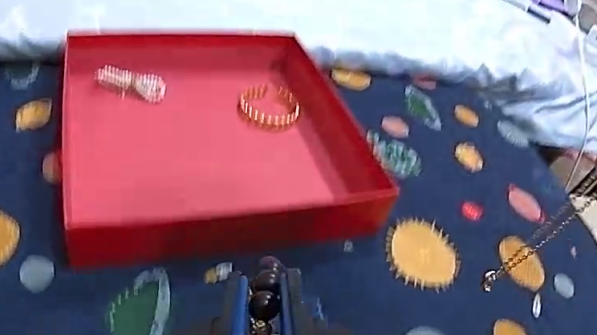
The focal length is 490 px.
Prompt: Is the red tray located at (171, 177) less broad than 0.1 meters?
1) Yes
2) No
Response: 2) No

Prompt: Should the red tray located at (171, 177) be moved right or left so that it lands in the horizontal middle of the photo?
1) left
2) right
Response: 2) right

